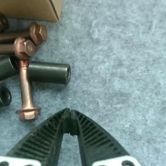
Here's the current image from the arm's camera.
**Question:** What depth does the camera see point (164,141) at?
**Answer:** 0.131m.

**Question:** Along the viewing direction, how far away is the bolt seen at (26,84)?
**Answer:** 0.140m.

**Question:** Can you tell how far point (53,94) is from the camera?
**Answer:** 0.145m.

